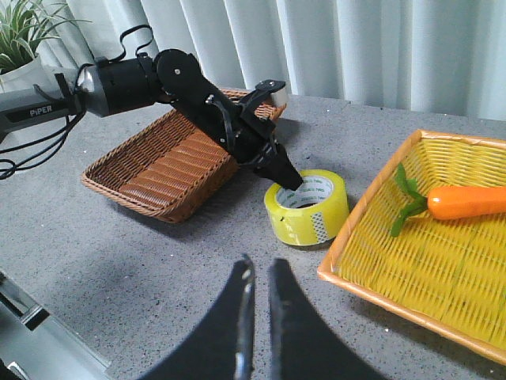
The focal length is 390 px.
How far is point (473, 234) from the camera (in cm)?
46.4
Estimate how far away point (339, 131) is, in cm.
71.7
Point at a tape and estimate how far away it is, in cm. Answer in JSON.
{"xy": [308, 215], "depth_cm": 47.6}
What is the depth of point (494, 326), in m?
0.38
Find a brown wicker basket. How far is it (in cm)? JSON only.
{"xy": [162, 173], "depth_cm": 71.8}
